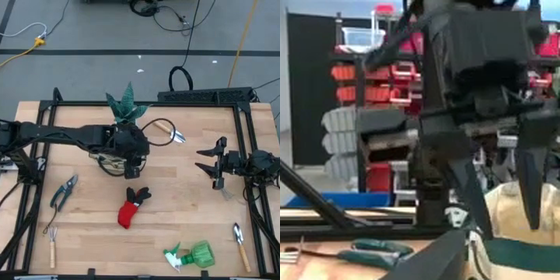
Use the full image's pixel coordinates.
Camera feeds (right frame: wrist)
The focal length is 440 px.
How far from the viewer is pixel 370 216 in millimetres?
781

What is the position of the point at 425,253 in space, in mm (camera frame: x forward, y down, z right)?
(90, 23, 1)

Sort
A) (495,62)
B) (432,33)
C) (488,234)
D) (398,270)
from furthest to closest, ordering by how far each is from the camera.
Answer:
(432,33), (488,234), (495,62), (398,270)

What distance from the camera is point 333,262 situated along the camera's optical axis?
2.145 ft

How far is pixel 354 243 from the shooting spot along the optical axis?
27.04 inches

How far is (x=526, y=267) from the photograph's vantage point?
0.985 feet

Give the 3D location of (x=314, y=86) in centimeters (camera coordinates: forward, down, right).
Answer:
(425.5, -47.0, -91.9)

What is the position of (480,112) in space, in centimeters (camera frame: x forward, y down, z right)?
(30.8, -1.9, 4.2)

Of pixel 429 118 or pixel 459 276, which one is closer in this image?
pixel 459 276

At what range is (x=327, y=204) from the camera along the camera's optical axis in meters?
0.735

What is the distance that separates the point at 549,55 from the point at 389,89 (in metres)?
0.922

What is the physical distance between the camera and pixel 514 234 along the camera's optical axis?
1.072 ft

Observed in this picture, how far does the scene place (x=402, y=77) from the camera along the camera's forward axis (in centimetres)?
253.5

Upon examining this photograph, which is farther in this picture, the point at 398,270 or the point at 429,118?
the point at 429,118

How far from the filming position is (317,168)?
422.1 cm

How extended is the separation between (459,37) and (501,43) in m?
0.026

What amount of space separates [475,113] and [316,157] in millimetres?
4110

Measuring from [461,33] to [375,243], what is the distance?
1.539ft

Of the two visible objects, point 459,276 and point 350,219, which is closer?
point 459,276

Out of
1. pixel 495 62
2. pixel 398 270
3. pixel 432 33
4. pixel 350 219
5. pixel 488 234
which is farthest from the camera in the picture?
pixel 350 219

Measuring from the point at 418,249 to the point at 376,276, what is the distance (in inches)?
3.99

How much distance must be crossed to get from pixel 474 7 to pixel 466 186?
125 millimetres

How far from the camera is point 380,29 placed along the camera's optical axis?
10.327 feet
